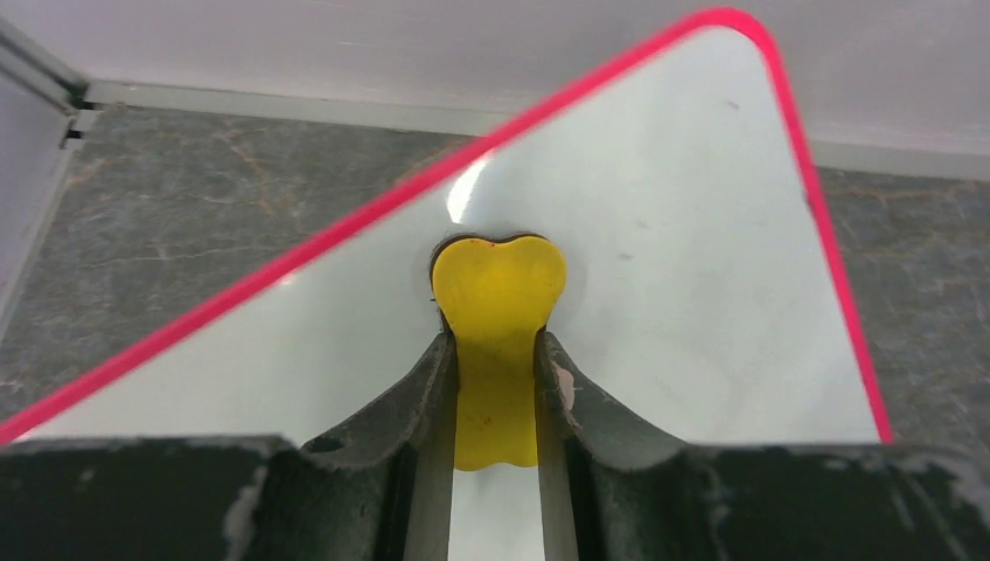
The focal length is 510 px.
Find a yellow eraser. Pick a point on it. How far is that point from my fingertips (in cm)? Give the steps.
Where the fingertips would meet: pixel (496, 345), depth ≈ 14.9 cm
Yellow eraser: pixel (499, 275), depth ≈ 13.8 cm
Ahead = object depth − fingertip depth = 13.8 − 14.9 = -1.1 cm
Right of the fingertips ≈ 0.1 cm
Down from the fingertips ≈ -2.0 cm
Straight-line distance = √(ahead² + right² + down²) = √((-1.1)² + 0.1² + (-2.0)²) = 2.3 cm
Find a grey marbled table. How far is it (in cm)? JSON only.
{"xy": [210, 199], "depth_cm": 38.9}
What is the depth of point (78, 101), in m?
0.456
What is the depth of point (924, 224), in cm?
32.5
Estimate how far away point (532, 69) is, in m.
0.351
